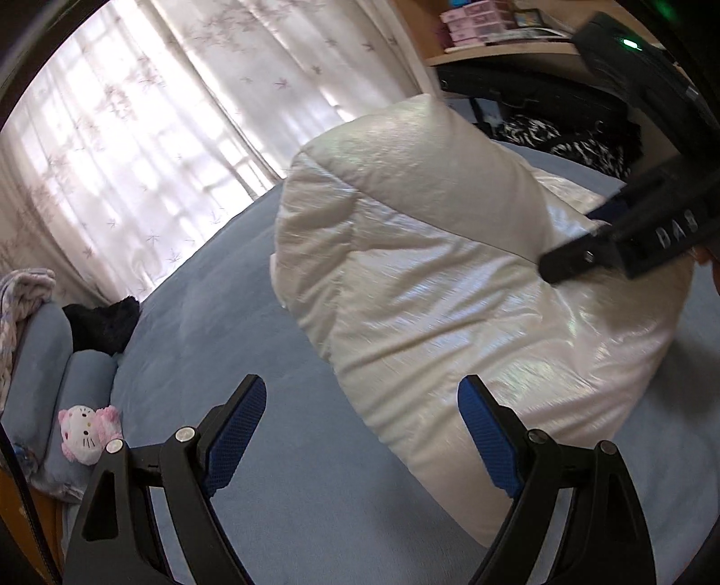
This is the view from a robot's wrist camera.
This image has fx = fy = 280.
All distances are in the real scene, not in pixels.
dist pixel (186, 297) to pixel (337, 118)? about 98.2 cm
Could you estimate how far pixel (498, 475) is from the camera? about 6.7 cm
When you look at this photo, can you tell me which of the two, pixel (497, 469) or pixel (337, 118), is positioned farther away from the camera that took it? pixel (337, 118)
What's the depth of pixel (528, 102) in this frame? about 60.7 cm
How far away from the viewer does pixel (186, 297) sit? about 75.7 cm
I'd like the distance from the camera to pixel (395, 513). about 19.7 cm
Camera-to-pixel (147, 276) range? about 105.4 cm
